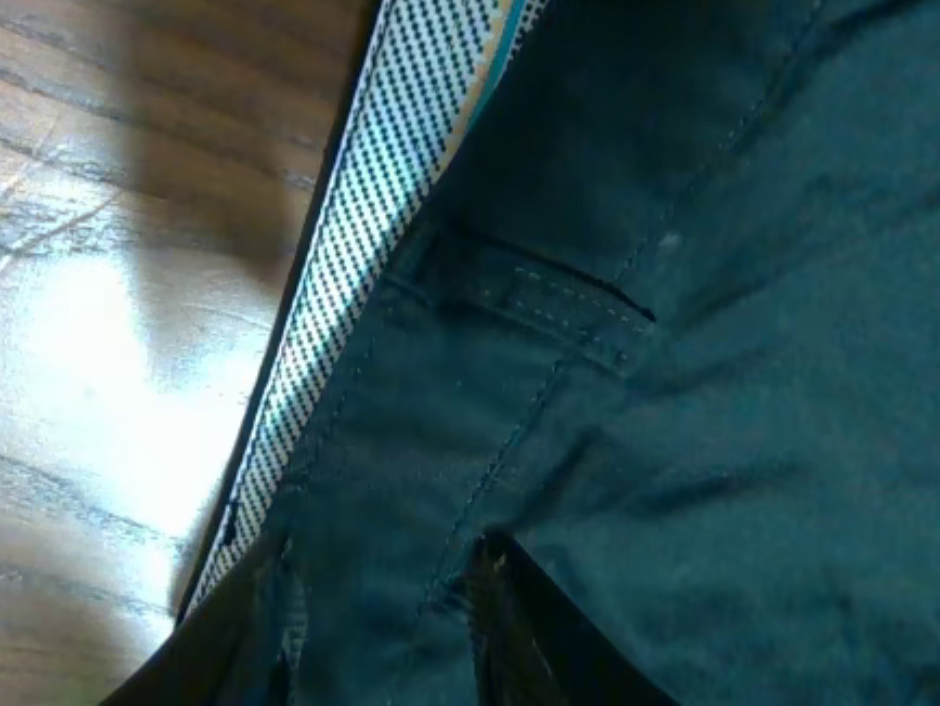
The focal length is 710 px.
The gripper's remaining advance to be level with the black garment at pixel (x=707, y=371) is 52 mm.
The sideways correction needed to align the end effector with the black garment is 65 mm to the right.
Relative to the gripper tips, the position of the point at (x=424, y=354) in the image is higher.
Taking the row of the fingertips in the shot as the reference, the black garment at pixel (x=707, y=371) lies above it.
